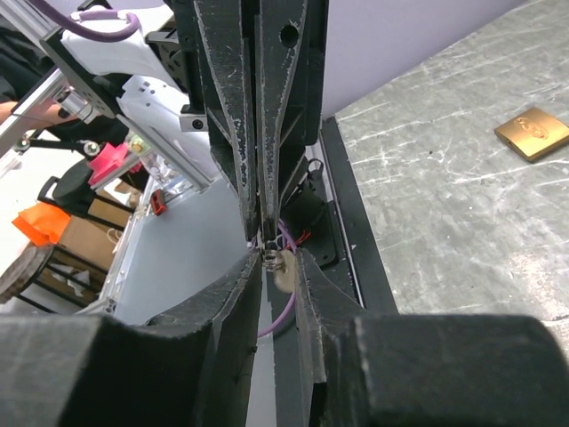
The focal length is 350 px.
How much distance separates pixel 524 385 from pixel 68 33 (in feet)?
1.587

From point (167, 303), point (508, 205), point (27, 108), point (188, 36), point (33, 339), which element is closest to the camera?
point (33, 339)

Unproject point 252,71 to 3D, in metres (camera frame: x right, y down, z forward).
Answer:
(-0.016, -0.056, 0.140)

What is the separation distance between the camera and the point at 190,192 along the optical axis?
2.765ft

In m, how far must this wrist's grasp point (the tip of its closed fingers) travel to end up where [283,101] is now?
0.063

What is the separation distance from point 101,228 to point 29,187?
0.536 metres

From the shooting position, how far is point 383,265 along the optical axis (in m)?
0.423

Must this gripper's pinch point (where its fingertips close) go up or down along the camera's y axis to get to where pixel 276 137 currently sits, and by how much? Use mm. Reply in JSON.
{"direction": "up", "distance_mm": 47}

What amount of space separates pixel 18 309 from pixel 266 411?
199.5cm

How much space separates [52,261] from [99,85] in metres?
1.946

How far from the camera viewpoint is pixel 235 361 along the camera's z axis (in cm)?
9.1

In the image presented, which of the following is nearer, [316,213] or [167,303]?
[316,213]

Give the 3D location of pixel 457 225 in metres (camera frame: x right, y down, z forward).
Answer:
(0.192, 0.016, 0.401)

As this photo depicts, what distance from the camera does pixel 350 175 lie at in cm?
56.5

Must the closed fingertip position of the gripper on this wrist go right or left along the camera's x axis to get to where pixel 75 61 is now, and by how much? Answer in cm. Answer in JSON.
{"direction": "left", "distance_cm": 25.2}

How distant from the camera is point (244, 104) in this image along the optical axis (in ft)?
0.442

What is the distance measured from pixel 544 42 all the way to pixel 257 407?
24.71 inches

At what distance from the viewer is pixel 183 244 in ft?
2.348

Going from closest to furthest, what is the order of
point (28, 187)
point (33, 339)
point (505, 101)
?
point (33, 339)
point (505, 101)
point (28, 187)

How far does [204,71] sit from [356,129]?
1.633ft

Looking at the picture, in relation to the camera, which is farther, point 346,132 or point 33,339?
point 346,132

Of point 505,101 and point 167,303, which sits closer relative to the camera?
point 505,101

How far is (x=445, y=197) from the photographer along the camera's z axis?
1.421 feet

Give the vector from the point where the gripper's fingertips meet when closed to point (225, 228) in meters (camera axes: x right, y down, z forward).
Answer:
(-0.119, 0.013, 0.514)

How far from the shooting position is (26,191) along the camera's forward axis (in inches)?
87.32

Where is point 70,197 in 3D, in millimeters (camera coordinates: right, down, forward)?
(-977, -65, 1538)

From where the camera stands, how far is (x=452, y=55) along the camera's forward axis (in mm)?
603
